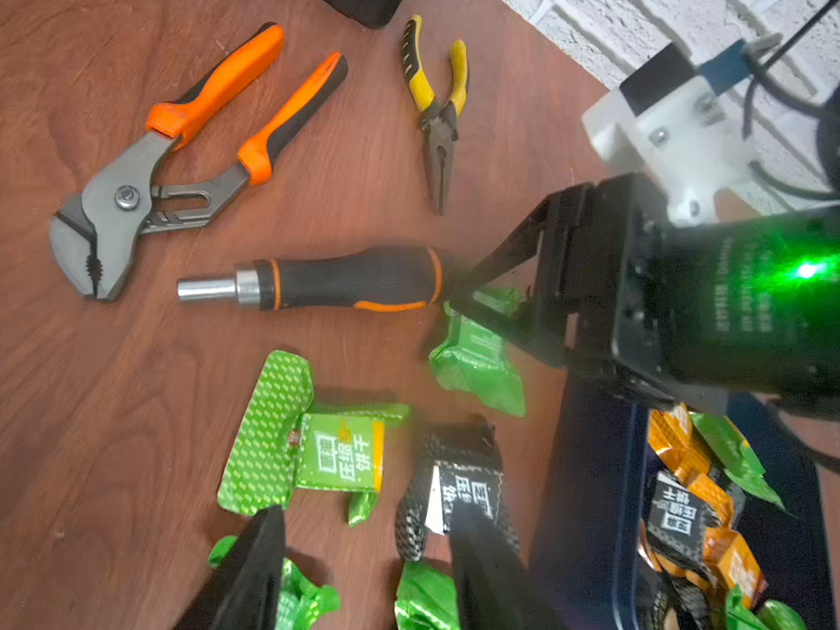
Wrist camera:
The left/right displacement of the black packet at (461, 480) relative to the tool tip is 4 centimetres right.
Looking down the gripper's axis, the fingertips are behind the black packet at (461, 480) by 7 centimetres.
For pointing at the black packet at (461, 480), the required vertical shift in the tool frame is down.
